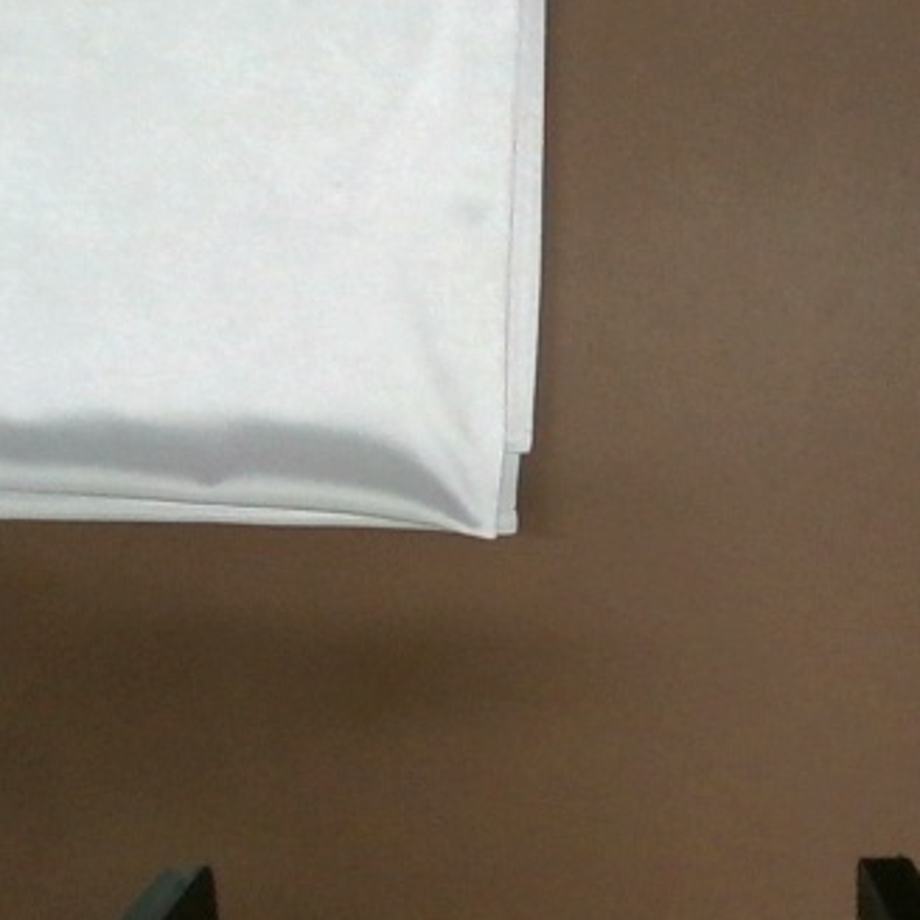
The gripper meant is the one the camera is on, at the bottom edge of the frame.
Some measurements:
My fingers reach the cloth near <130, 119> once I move 20.3 cm left, 18.4 cm up and 34.7 cm forward.
